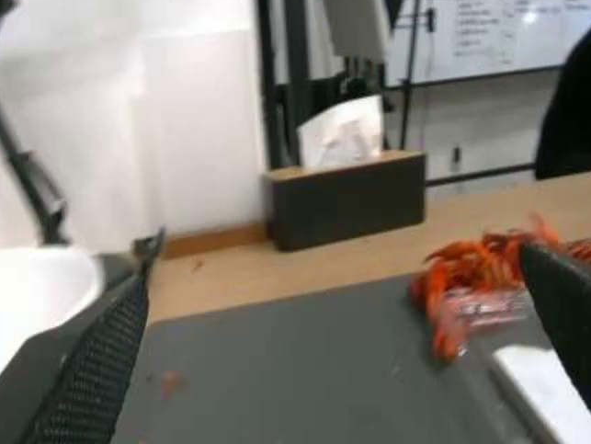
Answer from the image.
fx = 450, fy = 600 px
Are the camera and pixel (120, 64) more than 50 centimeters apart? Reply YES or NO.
YES
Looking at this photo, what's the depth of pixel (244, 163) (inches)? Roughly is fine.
26 inches
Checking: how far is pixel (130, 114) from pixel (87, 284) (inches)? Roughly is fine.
14 inches
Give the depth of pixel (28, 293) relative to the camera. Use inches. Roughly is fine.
15 inches
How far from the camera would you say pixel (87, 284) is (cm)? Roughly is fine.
35 centimeters
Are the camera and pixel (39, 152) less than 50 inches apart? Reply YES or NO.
YES
